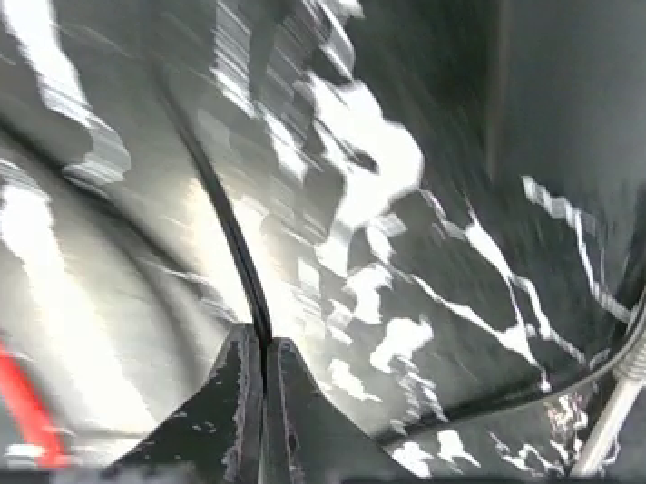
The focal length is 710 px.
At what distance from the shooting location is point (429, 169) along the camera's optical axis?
215 mm

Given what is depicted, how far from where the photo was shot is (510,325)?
8.85 inches

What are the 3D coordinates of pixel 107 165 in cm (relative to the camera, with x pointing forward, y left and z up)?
(23.6, 7.3, 2.6)

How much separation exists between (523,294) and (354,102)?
0.255 feet

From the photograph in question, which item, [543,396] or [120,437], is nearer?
[543,396]

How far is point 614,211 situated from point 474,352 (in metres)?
0.060

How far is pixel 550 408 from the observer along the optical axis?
0.757 feet

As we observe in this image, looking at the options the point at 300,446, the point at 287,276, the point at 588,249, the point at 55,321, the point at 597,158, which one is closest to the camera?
the point at 300,446

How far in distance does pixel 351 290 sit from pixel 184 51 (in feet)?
0.302

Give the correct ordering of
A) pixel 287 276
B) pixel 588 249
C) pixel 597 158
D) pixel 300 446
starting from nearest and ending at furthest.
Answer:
1. pixel 300 446
2. pixel 597 158
3. pixel 588 249
4. pixel 287 276

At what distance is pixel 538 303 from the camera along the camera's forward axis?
22.1cm

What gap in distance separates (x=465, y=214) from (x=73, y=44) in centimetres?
13.5

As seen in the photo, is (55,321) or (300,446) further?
(55,321)

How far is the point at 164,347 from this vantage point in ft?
0.832

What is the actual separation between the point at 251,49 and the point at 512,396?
0.449 ft

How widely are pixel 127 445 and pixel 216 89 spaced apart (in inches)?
6.06

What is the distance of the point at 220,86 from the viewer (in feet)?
0.721

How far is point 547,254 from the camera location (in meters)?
0.216

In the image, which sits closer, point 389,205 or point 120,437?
point 389,205

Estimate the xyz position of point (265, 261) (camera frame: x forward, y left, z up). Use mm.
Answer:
(235, 19, -7)

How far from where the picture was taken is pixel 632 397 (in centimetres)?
22.4

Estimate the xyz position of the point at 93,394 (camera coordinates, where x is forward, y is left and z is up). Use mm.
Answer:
(268, 89, -59)

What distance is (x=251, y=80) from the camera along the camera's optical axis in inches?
8.55
